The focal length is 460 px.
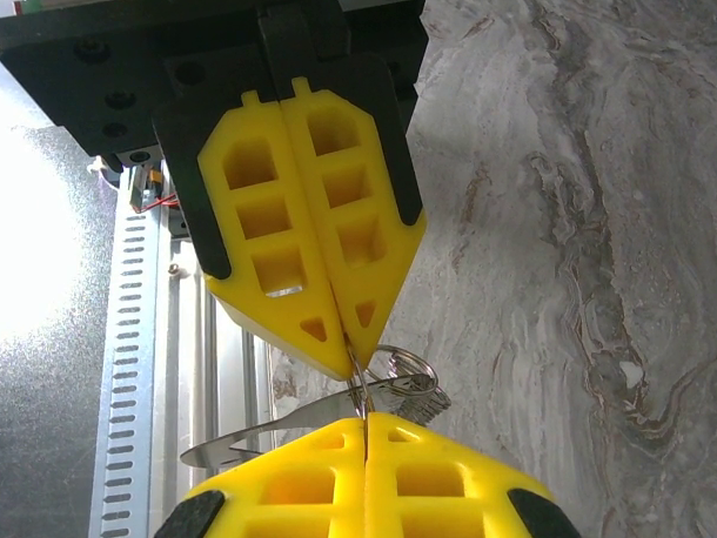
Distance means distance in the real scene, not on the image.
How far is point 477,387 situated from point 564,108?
0.317 metres

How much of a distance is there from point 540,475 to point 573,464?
0.089ft

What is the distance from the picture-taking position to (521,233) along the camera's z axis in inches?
16.60

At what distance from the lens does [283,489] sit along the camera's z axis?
7.3cm

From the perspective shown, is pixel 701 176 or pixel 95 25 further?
pixel 701 176

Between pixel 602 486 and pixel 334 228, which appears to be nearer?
pixel 334 228

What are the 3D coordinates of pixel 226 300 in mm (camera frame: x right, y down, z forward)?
(-28, 7, 97)

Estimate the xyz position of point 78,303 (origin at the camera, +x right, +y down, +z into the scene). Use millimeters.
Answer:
(-233, 29, 380)

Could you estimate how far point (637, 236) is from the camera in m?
0.424

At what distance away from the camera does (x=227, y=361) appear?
36.6 cm

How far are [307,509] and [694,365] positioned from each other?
1.407 feet

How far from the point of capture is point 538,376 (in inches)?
14.54

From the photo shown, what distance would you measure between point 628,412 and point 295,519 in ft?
1.256

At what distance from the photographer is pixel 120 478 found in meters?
0.329

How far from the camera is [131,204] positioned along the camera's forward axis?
41.0cm

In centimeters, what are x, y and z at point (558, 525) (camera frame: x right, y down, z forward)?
(2.5, 3.2, 5.6)

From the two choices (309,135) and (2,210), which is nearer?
(309,135)

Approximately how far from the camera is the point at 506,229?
1.385 feet

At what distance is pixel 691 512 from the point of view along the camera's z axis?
33.3 cm

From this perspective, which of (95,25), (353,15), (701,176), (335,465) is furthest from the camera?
(701,176)

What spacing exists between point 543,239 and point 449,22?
28.9 centimetres

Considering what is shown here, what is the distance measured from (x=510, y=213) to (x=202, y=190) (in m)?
0.378

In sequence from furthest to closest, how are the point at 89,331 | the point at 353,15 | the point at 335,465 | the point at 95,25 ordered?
the point at 89,331 → the point at 353,15 → the point at 95,25 → the point at 335,465
